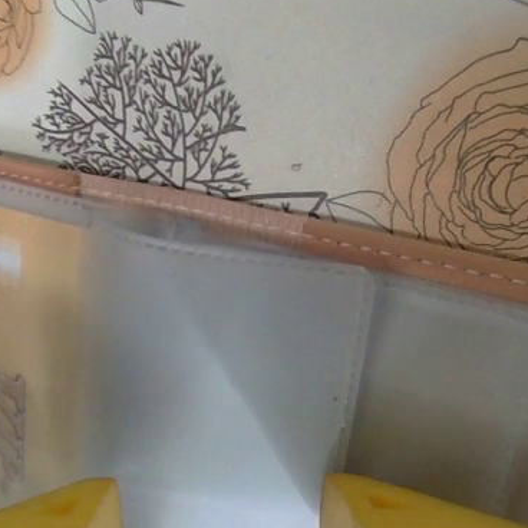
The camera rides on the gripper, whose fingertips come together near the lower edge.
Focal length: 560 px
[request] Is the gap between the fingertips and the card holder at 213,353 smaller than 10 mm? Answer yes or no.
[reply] no
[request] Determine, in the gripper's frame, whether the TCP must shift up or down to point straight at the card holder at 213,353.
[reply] up
